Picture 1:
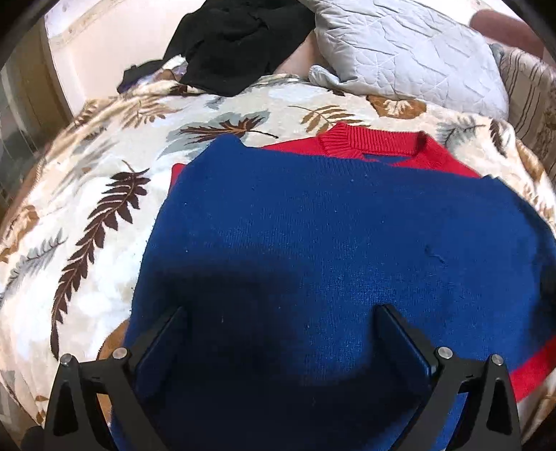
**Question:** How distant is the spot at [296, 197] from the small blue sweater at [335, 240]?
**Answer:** 1.6 inches.

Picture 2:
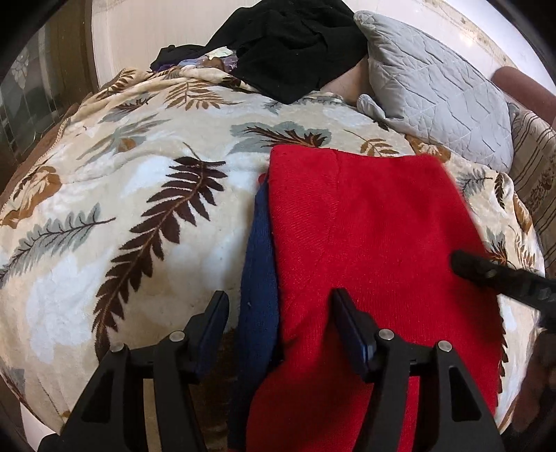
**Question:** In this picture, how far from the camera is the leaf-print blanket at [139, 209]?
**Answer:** 6.2 inches.

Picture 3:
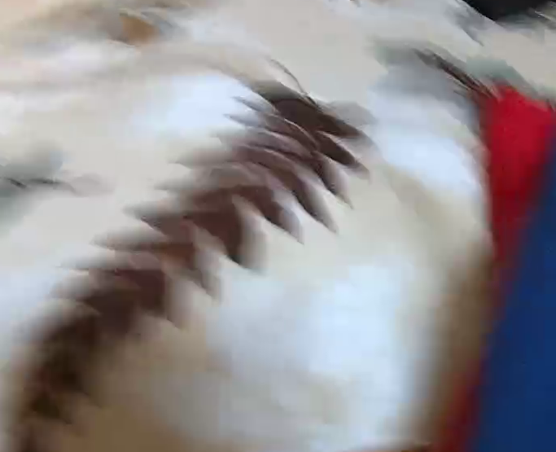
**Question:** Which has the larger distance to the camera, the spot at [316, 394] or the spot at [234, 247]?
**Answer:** The spot at [234, 247].

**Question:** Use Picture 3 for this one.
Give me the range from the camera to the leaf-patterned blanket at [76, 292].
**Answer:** 6.2 inches.

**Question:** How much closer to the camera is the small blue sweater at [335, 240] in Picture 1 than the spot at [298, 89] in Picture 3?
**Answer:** 4.6 inches.

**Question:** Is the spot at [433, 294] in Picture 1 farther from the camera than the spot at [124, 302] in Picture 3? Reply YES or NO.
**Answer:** NO.

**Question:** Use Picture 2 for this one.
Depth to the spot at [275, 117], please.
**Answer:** 11.9 inches.

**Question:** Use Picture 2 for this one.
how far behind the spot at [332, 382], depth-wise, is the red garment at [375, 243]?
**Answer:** 1.9 inches.

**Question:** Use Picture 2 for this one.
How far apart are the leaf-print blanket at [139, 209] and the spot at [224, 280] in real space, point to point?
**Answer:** 4.0 inches.

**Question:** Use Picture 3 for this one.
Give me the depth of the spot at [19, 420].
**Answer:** 5.0 inches.

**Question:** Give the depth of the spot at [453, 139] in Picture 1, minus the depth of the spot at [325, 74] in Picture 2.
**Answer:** -4.6 inches.

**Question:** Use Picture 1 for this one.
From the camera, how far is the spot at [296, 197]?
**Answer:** 5.9 inches.

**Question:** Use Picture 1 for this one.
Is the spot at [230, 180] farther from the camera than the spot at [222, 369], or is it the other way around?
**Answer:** The spot at [230, 180].

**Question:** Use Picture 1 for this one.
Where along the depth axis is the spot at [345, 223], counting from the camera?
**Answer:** 5.4 inches.

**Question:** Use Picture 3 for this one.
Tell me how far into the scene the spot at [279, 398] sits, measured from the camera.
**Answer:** 5.5 inches.

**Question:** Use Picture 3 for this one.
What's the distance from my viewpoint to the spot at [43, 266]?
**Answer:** 6.5 inches.

